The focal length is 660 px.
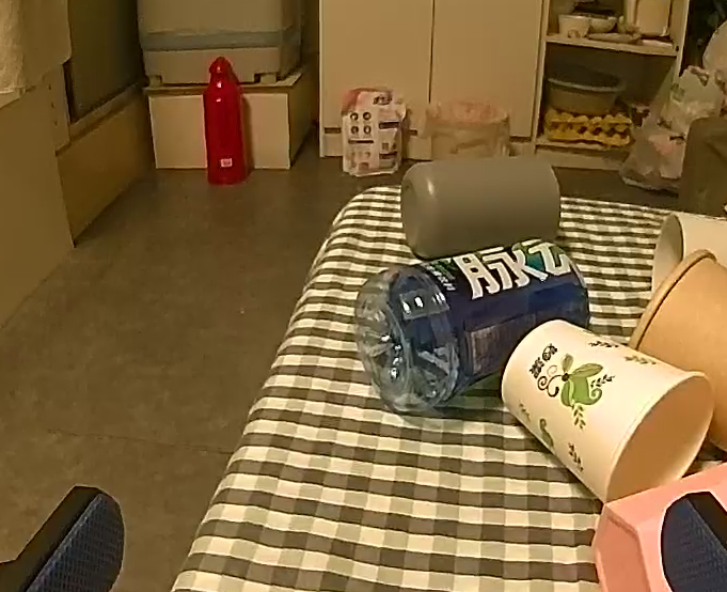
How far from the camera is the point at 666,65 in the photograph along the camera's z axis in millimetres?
2001

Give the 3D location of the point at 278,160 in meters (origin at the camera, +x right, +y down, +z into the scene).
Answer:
(-0.271, -0.426, 2.045)

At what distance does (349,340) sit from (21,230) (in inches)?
49.09

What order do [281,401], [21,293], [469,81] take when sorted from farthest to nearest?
[469,81] > [21,293] > [281,401]

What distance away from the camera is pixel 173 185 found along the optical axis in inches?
77.13

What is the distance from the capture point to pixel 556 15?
197.5 centimetres

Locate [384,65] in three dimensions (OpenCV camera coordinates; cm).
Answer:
(6.3, -71.9, 197.4)

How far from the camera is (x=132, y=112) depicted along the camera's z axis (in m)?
1.924

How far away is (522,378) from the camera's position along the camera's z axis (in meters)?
0.288

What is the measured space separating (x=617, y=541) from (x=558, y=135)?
2.009 meters

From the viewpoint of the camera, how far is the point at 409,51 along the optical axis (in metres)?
1.943

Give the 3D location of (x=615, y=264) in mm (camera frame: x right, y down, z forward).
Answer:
(189, -24, 470)

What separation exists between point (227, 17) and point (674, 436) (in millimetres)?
1895

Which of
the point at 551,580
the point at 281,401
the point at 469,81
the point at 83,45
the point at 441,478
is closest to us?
the point at 551,580

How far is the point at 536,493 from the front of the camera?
0.276m

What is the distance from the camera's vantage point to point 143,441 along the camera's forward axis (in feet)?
3.317

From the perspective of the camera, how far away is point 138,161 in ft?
6.589

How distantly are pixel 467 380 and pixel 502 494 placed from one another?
56 millimetres

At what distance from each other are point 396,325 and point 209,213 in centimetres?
155.5

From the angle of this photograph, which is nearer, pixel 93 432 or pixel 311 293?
pixel 311 293

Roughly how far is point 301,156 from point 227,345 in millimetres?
1062

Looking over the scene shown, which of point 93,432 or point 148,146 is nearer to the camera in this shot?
point 93,432
